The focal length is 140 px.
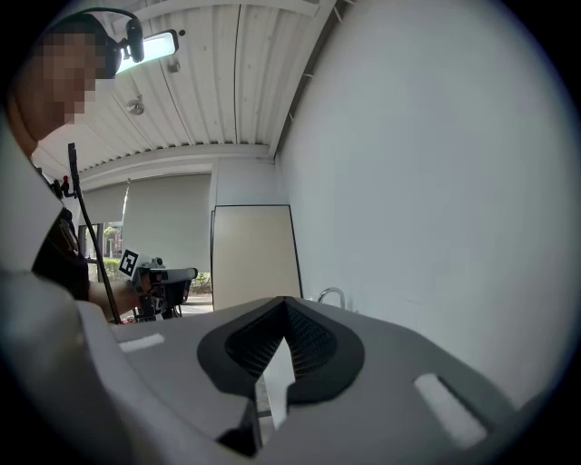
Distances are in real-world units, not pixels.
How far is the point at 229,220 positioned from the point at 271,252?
616 millimetres

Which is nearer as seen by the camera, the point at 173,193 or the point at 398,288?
the point at 398,288

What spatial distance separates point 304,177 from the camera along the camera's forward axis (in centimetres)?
124.2

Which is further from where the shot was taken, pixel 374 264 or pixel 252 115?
pixel 252 115

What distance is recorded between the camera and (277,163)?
6.998ft

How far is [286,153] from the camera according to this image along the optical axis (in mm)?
1751

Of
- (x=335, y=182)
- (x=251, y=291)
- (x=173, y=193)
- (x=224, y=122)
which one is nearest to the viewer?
(x=335, y=182)

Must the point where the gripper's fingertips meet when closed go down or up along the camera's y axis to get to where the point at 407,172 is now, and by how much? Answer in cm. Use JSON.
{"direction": "up", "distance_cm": 25.8}

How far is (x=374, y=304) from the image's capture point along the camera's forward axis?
1.738 feet

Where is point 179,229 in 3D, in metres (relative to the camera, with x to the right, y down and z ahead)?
(-1.721, 0.000, 1.857)

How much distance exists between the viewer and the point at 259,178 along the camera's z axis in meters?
2.098

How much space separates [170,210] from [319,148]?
7.811 feet

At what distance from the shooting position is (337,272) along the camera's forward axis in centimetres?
82.8

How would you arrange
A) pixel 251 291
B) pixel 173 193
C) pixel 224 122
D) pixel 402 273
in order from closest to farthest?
pixel 402 273, pixel 251 291, pixel 224 122, pixel 173 193

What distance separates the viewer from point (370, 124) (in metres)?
0.481

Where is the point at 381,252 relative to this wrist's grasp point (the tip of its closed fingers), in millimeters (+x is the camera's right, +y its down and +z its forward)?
(410, 48, 405)

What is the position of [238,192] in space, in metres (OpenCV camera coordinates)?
(-0.741, -0.552, 1.977)

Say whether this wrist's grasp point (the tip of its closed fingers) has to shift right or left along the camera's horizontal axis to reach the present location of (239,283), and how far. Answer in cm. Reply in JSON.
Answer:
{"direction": "left", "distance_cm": 48.3}

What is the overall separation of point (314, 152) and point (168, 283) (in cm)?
119.7

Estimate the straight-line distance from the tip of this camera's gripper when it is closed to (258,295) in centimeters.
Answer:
138.4

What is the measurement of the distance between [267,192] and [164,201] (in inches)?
70.34

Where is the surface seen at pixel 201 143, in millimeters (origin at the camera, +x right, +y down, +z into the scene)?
(-1386, -1392, 1805)

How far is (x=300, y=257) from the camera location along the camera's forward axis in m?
1.429

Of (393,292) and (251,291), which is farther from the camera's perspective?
(251,291)

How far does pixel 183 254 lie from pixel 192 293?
662 millimetres

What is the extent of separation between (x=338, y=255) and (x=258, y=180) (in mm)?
1767

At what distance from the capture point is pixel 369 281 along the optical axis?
22.62 inches
